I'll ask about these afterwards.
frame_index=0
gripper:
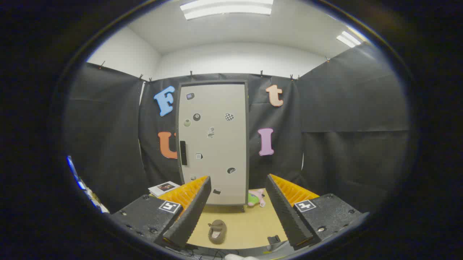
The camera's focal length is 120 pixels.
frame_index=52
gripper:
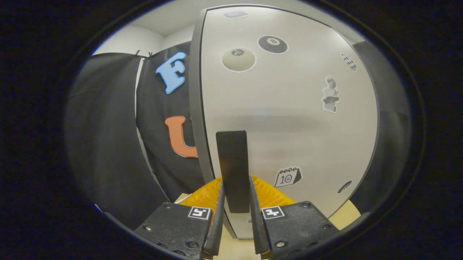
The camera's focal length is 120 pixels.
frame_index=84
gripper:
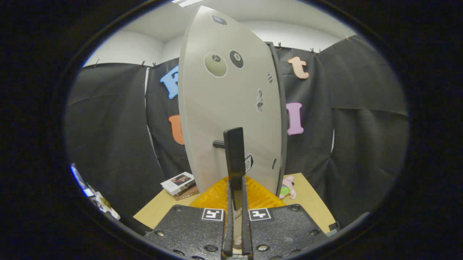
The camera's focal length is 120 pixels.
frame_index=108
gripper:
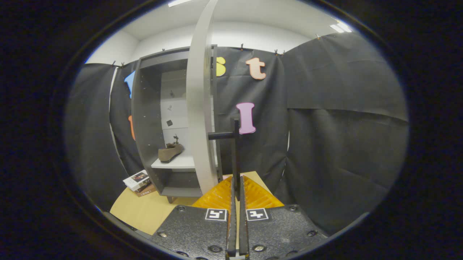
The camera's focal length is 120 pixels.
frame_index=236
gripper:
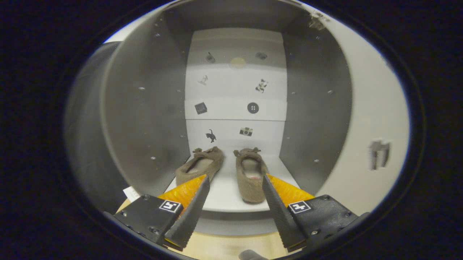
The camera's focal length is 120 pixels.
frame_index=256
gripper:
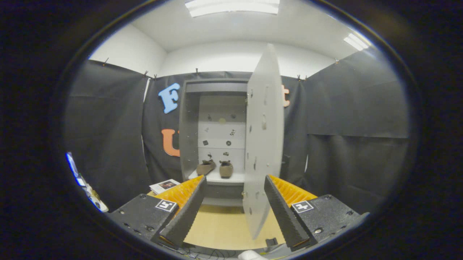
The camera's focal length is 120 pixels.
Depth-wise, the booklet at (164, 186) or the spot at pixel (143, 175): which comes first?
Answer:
booklet at (164, 186)
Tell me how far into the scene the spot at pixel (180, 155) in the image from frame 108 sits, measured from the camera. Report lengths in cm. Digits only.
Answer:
62.3
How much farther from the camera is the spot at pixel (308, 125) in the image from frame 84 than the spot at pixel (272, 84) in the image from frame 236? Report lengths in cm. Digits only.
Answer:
50.0
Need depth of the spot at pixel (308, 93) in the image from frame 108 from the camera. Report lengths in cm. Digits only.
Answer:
73.7
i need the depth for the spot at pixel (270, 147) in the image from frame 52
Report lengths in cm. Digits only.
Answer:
15.7
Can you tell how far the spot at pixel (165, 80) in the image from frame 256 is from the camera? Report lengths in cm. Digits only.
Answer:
103.0
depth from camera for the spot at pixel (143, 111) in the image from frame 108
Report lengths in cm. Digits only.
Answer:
42.8
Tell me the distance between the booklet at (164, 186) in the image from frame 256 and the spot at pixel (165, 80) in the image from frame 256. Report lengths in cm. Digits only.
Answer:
124.2
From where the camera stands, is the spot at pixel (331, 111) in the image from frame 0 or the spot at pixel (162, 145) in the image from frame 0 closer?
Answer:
spot at pixel (331, 111) in the image from frame 0
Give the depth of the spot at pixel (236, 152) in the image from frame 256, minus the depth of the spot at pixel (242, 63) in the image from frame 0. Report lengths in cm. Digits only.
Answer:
-35.1
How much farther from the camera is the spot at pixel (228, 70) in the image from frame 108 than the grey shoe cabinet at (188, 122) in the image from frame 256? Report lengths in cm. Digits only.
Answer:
21.4
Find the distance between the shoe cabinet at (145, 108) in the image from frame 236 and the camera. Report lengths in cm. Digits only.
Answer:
16.9
